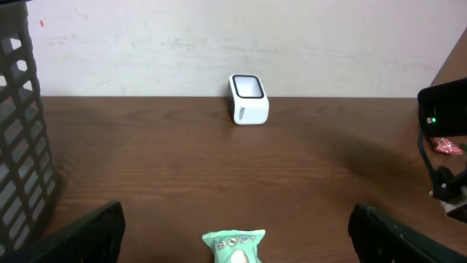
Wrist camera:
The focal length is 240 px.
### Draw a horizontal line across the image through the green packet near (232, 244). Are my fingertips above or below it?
Above.

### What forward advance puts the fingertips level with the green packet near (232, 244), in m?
Approximately 0.140 metres.

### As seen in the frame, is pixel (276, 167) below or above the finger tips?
Above.

